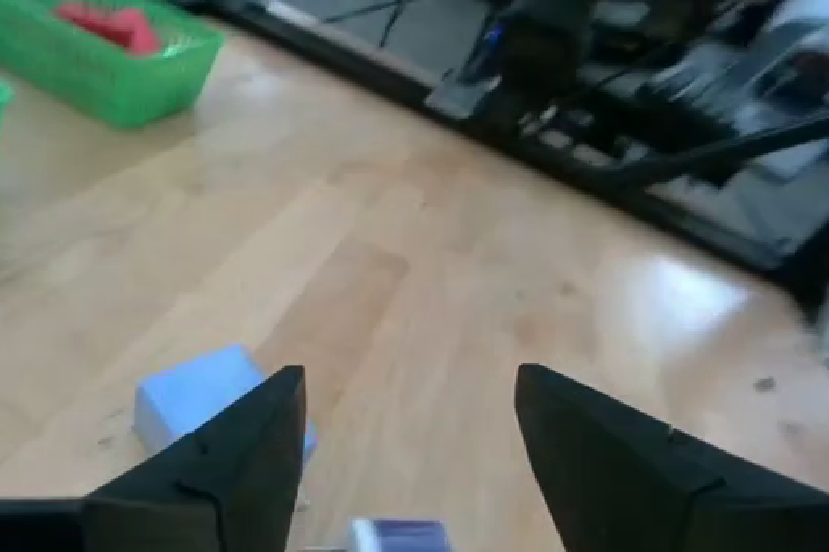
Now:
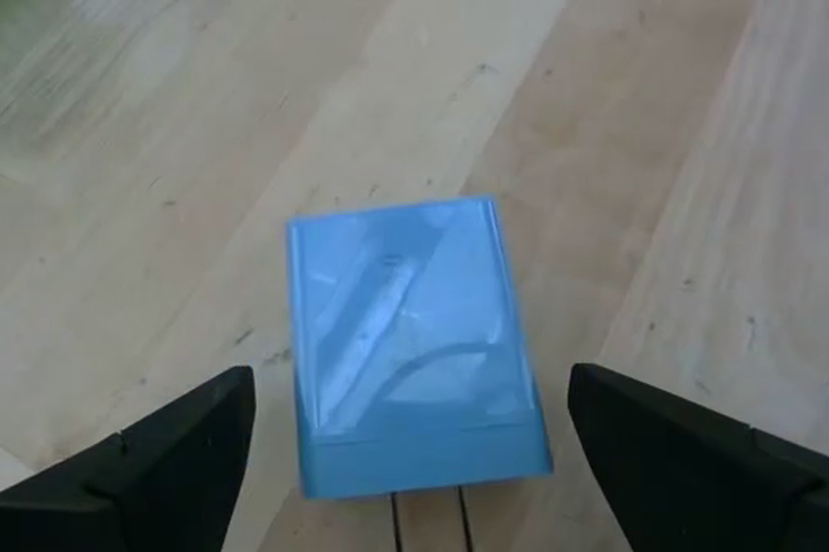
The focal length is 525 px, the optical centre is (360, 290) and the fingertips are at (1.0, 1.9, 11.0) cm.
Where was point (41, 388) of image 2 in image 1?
out of view
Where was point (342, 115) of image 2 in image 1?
[188, 309]
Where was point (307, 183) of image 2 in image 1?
[161, 341]
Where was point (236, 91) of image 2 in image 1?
[124, 288]
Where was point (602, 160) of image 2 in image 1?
[326, 350]
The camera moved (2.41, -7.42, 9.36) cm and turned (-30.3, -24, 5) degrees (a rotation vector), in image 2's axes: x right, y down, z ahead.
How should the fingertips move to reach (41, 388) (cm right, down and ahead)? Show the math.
Match in image 1: out of view, so can't triangulate
Depth by eye ≈ 12.5 cm
Right of the camera = (x - centre x) × depth / focal length = (41 - 360) × 12.5 / 525 = -7.6 cm
Down from the camera = (y - centre y) × depth / focal length = (388 - 290) × 12.5 / 525 = 2.3 cm
From the fingertips = (right, down, depth) - fingertips = (-7.6, 2.3, 12.5) - (1.0, 1.9, 11.0) = (-8.6, 0.4, 1.5) cm
Between the fingers? no
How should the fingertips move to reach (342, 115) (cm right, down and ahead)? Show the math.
Match in image 1: (188, 309)
Lens distortion: small
With the camera's turn undone = (188, 309) rotated by (30.3, 24, -5) degrees = (401, 18)
Parallax in y = 18 - 115 = -97 px
Pixels from centre = 18 - 290 = -272 px
Depth = (focal length × move down - pixels from centre × move ahead) / parallax = (525 × (-7.42) - (-272) × 9.36) / (-97) = (-3895.5 - (-2545.92)) / (-97) = -1349.58 / (-97) = 13.9 cm
Right of the camera = (x - centre x) × depth / focal length = (342 - 360) × 13.9 / 525 = -0.5 cm
Down from the camera = (y - centre y) × depth / focal length = (115 - 290) × 13.9 / 525 = -4.6 cm
From the fingertips = (right, down, depth) - fingertips = (-0.5, -4.6, 13.9) - (1.0, 1.9, 11.0) = (-1.5, -6.5, 2.9) cm
Between the fingers? no
